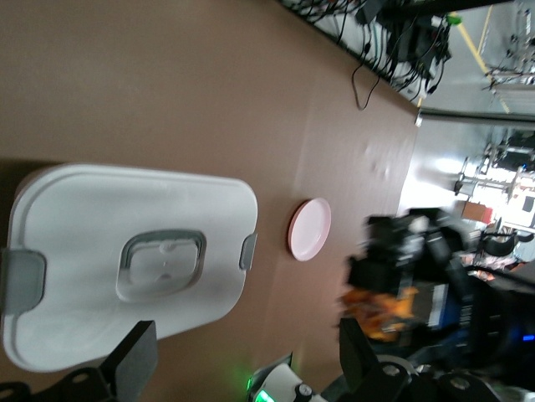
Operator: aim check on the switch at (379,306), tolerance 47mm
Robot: no
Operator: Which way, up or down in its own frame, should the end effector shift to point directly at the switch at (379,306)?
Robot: down
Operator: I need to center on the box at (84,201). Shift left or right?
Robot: left
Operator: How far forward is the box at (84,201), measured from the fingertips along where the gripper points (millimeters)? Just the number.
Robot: 180
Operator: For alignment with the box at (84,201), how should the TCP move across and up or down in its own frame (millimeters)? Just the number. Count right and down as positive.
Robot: -186, -50
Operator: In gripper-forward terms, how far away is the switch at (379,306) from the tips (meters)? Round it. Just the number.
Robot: 0.09
